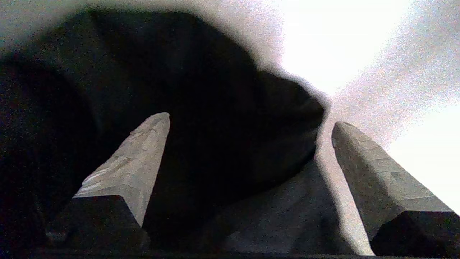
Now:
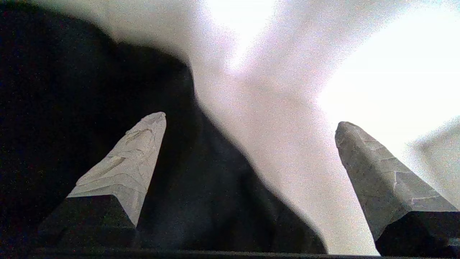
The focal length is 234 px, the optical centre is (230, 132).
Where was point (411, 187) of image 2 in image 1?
on the gripper
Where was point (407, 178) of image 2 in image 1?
on the gripper
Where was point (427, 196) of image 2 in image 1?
on the gripper
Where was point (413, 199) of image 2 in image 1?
on the gripper
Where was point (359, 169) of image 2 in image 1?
on the gripper
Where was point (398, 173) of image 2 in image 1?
on the gripper
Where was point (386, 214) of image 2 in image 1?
on the gripper
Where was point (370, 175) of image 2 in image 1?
on the gripper
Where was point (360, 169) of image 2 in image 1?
on the gripper
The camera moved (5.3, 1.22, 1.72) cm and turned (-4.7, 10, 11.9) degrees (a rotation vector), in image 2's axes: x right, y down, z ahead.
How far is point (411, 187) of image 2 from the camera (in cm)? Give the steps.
In image 1: it moves with the camera, so can't triangulate
Depth ≈ 8.0 cm
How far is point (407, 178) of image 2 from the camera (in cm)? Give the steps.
In image 1: it moves with the camera, so can't triangulate
Depth ≈ 8.3 cm
